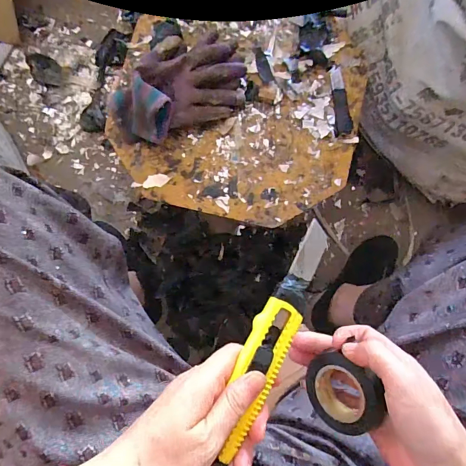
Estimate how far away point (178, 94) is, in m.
0.478
